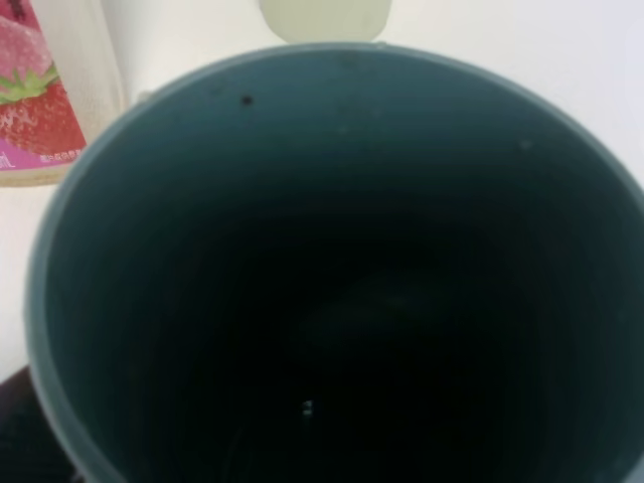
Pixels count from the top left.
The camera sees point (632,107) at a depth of 319 mm.
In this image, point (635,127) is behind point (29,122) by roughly 76 mm.
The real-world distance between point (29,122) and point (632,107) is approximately 288 mm.
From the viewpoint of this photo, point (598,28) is 345 mm away.
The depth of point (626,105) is 319 mm.
